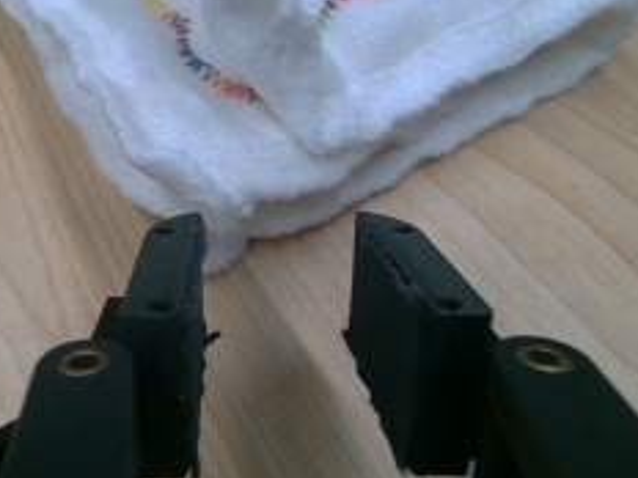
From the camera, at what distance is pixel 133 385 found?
6.2 centimetres

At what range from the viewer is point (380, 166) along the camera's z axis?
5.52 inches

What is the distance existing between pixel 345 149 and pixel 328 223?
0.069 ft

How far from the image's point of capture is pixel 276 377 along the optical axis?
12.3 centimetres

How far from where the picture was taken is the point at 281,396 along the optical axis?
12.1cm

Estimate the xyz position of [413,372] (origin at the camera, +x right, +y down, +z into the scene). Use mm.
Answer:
(11, 16, 76)

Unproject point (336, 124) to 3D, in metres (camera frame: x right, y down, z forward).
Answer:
(0.003, -0.023, 0.124)

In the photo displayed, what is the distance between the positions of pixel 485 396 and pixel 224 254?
6.9 cm

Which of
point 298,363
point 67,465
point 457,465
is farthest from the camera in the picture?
point 298,363

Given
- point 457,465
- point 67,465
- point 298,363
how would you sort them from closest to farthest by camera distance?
point 67,465 < point 457,465 < point 298,363

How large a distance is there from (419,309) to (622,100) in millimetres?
119

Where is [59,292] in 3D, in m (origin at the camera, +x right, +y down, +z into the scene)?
(-0.057, 0.012, 0.124)

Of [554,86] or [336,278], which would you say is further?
[554,86]

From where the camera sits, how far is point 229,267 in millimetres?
132

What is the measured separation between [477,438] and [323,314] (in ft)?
0.18

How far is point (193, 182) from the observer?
0.12 meters

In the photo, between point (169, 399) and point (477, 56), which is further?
point (477, 56)

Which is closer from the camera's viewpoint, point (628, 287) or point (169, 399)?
point (169, 399)

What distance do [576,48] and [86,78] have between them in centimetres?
11.7

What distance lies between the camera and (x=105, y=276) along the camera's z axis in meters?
0.13

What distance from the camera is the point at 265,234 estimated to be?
0.13 metres

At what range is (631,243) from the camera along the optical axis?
0.15 metres

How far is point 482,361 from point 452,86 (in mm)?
75
